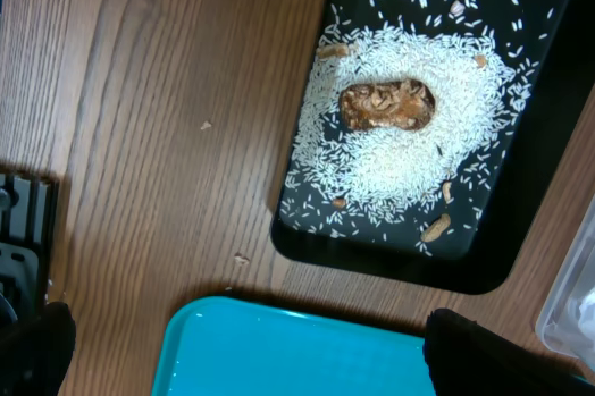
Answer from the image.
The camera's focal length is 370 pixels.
- the black tray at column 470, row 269 side relative to gripper (left/right): right
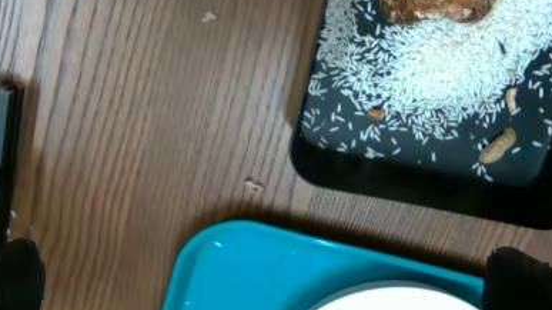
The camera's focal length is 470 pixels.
- the black tray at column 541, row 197 side relative to gripper (left/right): right
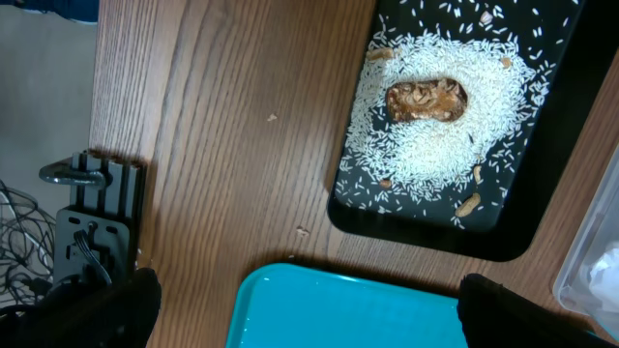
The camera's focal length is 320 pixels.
- the black tray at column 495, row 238 side relative to gripper (left/right): right
